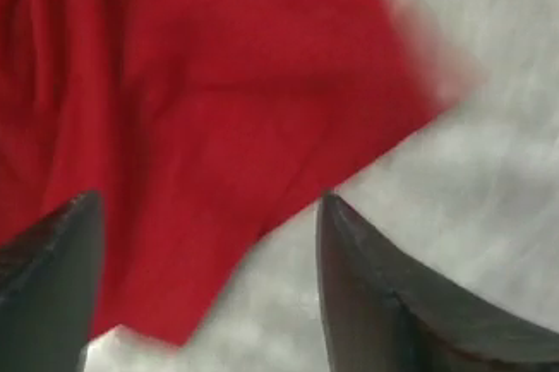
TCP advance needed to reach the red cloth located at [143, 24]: 13.7 cm
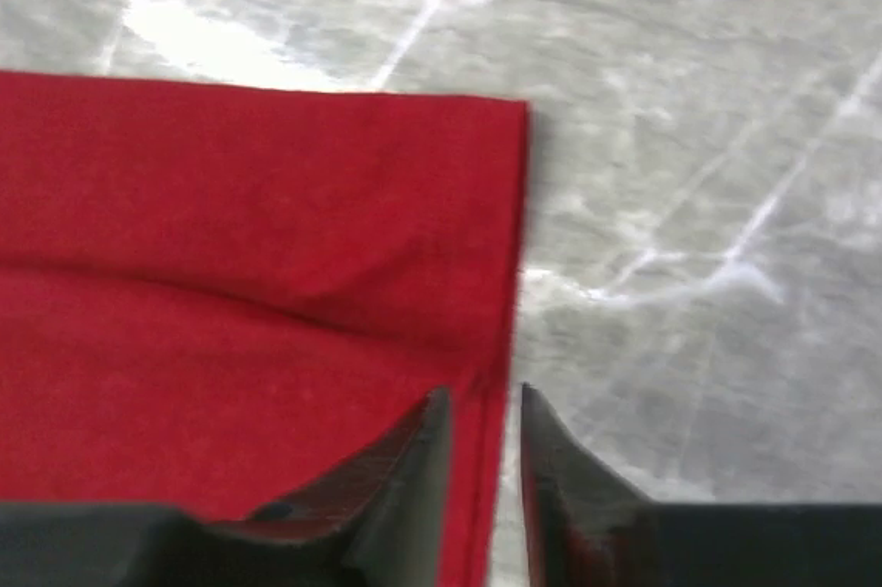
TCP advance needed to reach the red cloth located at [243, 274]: 5.6 cm
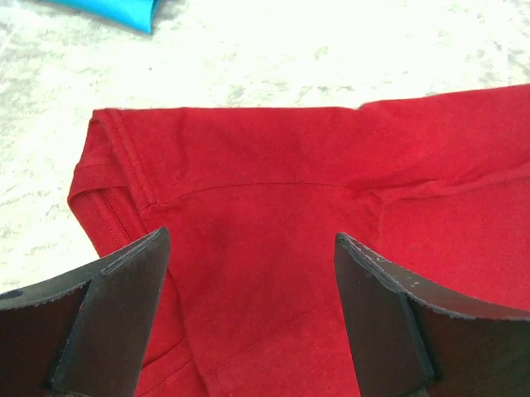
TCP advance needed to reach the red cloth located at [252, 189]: 10.7 cm
